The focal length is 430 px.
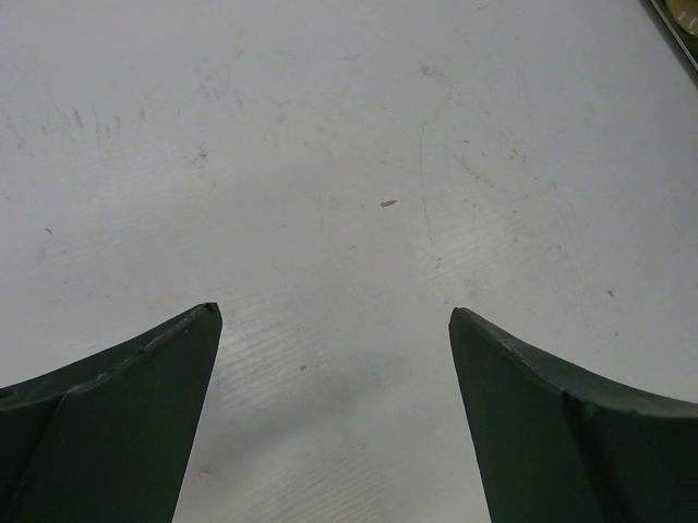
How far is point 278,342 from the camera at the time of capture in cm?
24.4

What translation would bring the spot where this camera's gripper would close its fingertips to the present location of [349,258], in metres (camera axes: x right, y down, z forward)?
(0.007, -0.022, 0.122)

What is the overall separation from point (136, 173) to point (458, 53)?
270mm

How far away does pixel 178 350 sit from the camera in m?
0.12

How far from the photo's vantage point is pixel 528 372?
88mm

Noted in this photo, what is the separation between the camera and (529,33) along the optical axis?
390 millimetres

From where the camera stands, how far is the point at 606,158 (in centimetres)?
36.6

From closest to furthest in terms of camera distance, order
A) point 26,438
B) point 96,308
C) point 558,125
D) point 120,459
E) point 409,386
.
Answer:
point 26,438 < point 120,459 < point 96,308 < point 409,386 < point 558,125

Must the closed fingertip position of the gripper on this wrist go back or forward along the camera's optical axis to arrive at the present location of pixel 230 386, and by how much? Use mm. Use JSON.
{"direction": "forward", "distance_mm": 81}

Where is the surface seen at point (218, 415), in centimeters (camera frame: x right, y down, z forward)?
(-6.7, 7.8, 22.4)

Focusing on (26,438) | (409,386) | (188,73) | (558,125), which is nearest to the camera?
(26,438)

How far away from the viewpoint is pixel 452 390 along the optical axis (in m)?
0.26

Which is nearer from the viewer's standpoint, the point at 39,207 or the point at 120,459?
the point at 120,459

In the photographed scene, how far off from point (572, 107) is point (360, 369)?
0.30 meters

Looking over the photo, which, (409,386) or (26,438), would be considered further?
(409,386)

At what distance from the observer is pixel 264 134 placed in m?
0.28

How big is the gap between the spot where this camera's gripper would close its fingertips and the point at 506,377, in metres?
0.07

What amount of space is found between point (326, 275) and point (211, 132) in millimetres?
118

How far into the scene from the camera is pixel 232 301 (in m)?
0.24

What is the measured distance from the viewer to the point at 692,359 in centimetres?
32.2

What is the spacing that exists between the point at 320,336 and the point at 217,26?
0.748ft

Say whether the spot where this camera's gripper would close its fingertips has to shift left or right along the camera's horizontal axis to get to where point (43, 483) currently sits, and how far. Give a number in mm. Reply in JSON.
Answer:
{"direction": "left", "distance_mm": 43}

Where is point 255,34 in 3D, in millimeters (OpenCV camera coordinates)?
(-65, -167, 306)

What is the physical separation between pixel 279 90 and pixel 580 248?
0.25m

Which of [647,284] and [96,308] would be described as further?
[647,284]

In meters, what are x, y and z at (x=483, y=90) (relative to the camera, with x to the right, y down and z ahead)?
(0.112, -0.144, 0.350)

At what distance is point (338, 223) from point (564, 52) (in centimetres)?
29.4
